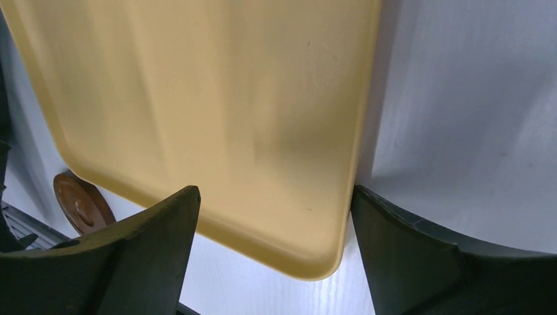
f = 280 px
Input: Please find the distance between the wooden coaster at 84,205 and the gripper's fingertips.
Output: Looks like 29.8 cm.
